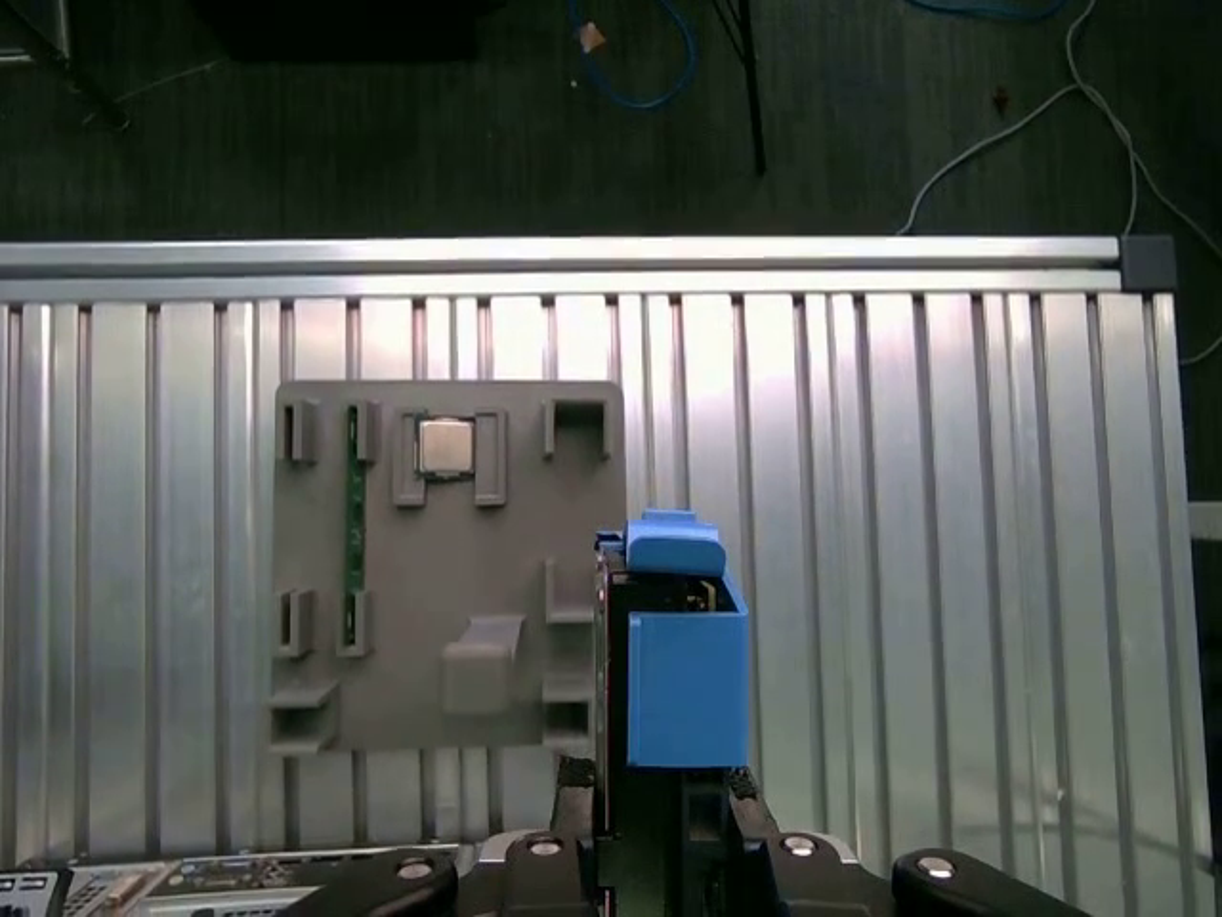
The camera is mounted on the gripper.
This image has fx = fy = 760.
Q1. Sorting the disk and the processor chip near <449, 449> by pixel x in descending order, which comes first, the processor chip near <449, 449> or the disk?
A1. the disk

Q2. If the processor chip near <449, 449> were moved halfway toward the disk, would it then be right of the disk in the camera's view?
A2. no

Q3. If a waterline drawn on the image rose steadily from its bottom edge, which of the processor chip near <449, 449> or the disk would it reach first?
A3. the disk

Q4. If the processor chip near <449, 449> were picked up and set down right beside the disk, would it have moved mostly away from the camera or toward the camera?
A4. toward the camera

